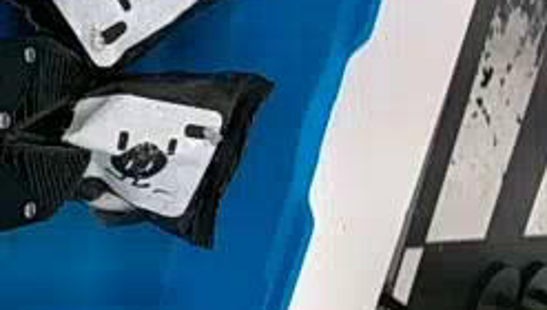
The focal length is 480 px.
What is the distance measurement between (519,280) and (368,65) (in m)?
2.331

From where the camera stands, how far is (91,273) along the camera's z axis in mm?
254

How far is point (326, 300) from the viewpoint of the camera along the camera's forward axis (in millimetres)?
382

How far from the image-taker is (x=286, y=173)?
232mm

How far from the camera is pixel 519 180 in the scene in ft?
6.900

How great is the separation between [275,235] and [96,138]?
0.098m

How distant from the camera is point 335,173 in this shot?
1.133 feet

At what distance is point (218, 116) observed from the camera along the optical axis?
0.203 meters

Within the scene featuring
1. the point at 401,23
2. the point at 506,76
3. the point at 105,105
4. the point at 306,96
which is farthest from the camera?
the point at 506,76

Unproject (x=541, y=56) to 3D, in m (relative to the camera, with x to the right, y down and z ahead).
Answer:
(1.038, -0.386, 1.926)

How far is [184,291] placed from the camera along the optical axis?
274 millimetres

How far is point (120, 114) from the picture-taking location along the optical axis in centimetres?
18.8

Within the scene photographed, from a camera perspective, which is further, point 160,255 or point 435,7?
point 435,7

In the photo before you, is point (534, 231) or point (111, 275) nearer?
point (111, 275)

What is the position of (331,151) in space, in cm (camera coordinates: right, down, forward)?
(3.9, -0.3, 33.6)

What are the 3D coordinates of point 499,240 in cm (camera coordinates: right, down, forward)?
(97.4, 36.9, 215.5)

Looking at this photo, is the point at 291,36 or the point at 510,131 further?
the point at 510,131

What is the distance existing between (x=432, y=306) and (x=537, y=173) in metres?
0.760

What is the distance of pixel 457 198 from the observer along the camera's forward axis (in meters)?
1.872

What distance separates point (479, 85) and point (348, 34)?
1679 millimetres

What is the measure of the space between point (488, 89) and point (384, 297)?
83.5 centimetres

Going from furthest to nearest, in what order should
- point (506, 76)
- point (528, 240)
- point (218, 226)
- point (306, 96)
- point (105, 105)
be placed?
point (528, 240) → point (506, 76) → point (218, 226) → point (306, 96) → point (105, 105)

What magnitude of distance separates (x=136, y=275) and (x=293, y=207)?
0.105 meters
